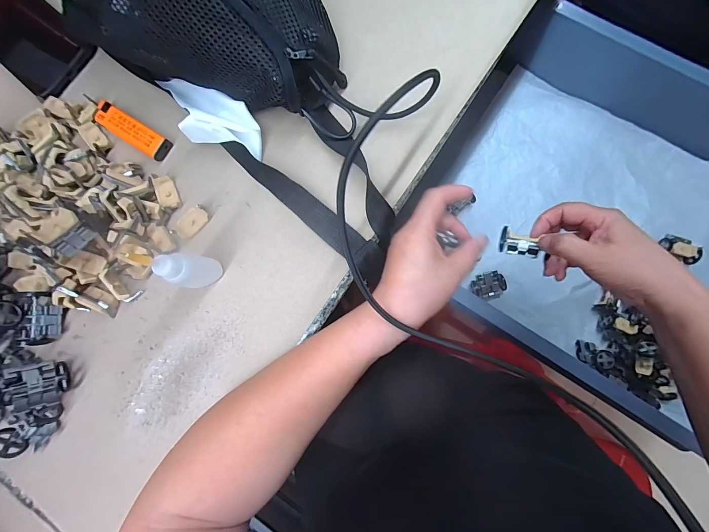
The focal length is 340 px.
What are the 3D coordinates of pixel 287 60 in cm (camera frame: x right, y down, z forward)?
(-5.3, -16.1, 26.3)

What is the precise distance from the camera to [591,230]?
0.302m

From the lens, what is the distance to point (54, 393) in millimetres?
305

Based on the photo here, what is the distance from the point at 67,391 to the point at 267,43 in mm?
354

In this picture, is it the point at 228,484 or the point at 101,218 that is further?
the point at 101,218

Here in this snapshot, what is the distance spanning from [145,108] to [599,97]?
63.3 cm

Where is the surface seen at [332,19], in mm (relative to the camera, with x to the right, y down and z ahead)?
(-21, -234, 318)

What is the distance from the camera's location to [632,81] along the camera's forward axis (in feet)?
1.577

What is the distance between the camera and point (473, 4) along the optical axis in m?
0.306

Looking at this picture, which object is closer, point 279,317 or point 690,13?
point 279,317

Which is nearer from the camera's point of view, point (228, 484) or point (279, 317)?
point (228, 484)

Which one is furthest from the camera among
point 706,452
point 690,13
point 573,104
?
point 573,104

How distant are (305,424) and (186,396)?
0.394 feet

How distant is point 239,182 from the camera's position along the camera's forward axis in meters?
0.315

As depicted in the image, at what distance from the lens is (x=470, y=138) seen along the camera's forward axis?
0.558 metres

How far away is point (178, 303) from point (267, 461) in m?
0.159

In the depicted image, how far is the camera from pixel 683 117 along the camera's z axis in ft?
1.585

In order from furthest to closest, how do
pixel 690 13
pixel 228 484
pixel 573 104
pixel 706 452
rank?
pixel 573 104 > pixel 690 13 > pixel 706 452 > pixel 228 484

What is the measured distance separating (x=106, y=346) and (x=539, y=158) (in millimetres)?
634

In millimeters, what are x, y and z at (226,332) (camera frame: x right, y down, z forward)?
(-115, 60, 302)

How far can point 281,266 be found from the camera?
30.1 centimetres

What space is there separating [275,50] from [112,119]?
184 mm

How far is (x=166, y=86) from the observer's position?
0.323 metres
